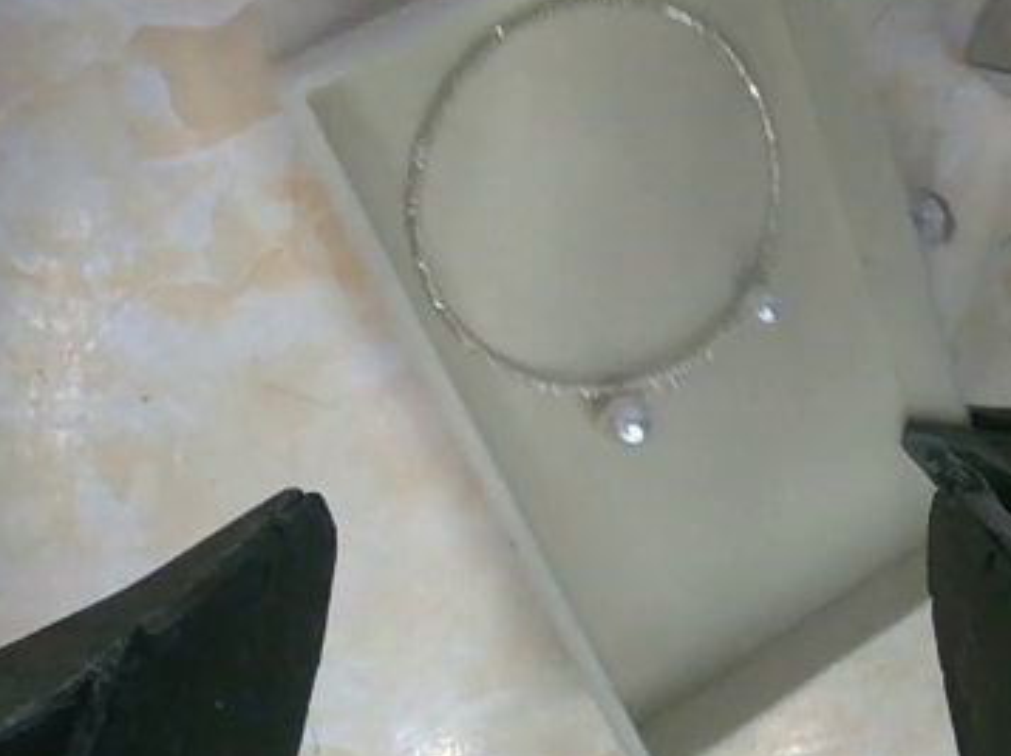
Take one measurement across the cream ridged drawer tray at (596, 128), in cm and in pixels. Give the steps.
Real size ≈ 14.5 cm
Edge pixels: (454, 426), (907, 205)
Apparent size = sqrt((907 - 454)^2 + (426 - 205)^2) = 504 px
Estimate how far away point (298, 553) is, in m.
0.132
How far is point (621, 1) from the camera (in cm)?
31.0
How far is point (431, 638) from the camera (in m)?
0.360
